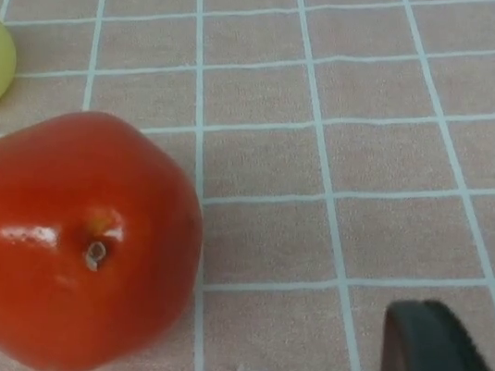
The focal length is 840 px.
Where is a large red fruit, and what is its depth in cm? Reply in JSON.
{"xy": [71, 208], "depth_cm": 22.0}
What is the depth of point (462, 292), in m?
0.280
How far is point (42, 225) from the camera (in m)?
0.219
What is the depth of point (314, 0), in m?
0.402
